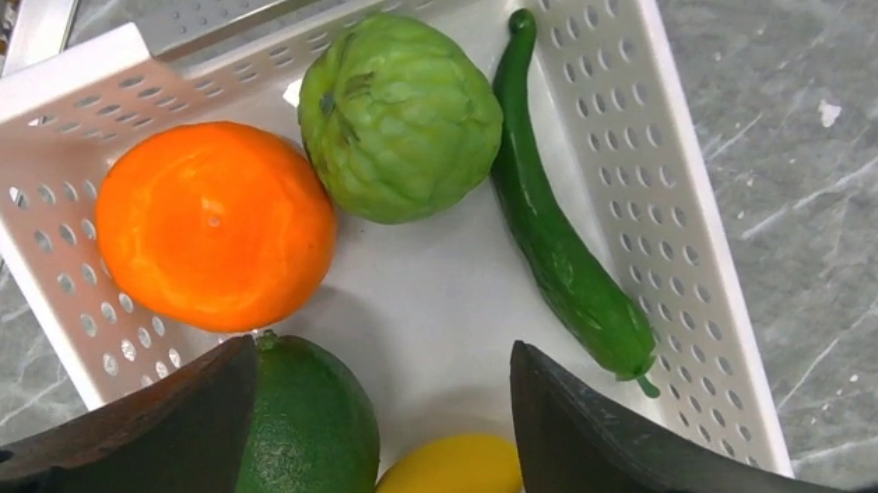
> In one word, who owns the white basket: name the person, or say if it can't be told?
Unknown
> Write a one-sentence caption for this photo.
Dark gripper fingers reach over a white perforated basket of colorful produce on a gray marbled surface.
> Quick one: fingertip distance to the white perforated basket seen at (x=684, y=196)? Roughly is fine.
12 centimetres.
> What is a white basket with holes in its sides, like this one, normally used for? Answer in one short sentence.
It is normally used for holding or storing items while letting air or water pass through.
